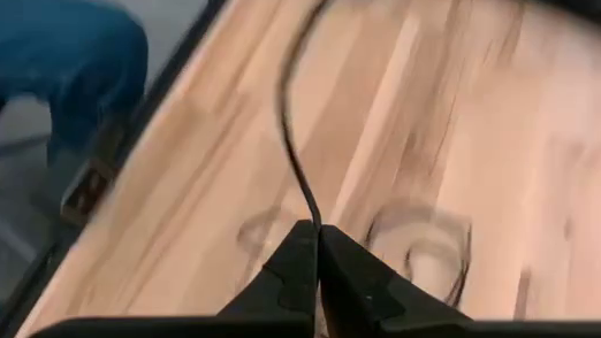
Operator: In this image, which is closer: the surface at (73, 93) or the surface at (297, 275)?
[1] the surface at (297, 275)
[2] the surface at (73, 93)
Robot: [1] the surface at (297, 275)
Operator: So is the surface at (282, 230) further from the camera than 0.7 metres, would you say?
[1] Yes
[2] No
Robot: [2] No
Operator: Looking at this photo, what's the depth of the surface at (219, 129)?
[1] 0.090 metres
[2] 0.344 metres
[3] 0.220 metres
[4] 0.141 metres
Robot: [2] 0.344 metres
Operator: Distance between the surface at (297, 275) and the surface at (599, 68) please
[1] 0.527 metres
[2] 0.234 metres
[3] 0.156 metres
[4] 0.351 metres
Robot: [1] 0.527 metres
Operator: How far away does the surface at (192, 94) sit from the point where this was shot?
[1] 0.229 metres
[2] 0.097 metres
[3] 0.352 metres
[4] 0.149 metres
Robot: [3] 0.352 metres
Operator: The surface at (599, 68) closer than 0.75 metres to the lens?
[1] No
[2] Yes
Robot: [2] Yes
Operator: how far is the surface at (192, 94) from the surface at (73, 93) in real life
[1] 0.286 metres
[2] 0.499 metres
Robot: [1] 0.286 metres
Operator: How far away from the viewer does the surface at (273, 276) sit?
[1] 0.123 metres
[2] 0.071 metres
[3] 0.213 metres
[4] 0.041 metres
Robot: [2] 0.071 metres
